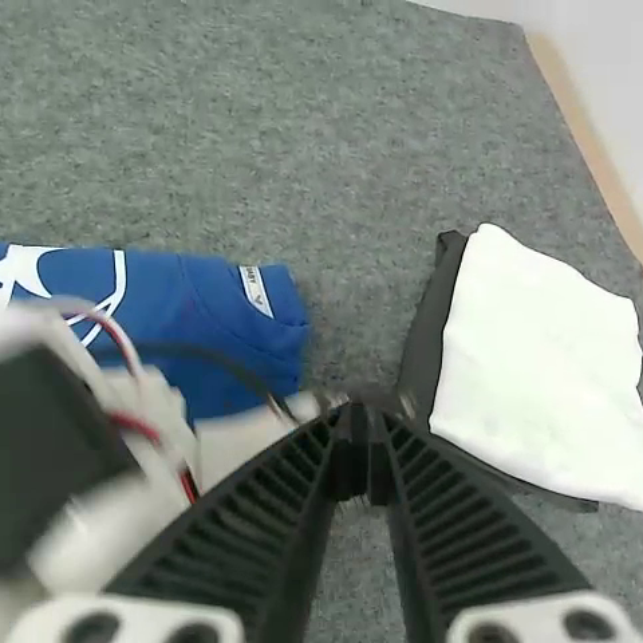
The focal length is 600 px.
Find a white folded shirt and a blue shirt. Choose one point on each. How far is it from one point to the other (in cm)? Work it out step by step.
White folded shirt: pixel (543, 367), depth ≈ 39.1 cm
Blue shirt: pixel (168, 330), depth ≈ 31.8 cm
Difference across the image ≈ 21.5 cm
Depth difference = 39.1 - 31.8 = 7.3 cm
Distance = √(difference across the image² + depth difference²) = √(21.5² + 7.3²) = 22.7 cm
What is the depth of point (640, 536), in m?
0.411
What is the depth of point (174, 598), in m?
0.078
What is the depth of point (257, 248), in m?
0.392
